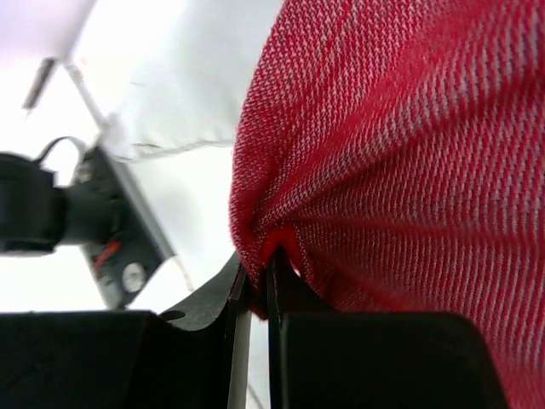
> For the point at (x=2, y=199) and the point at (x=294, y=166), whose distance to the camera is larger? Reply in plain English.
Looks like the point at (x=2, y=199).
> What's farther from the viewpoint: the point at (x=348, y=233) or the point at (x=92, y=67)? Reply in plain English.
The point at (x=92, y=67), I'd say.
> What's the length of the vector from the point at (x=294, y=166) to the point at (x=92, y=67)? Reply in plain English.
About 42.2 centimeters, straight-line.
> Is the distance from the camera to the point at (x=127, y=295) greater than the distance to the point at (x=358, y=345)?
yep
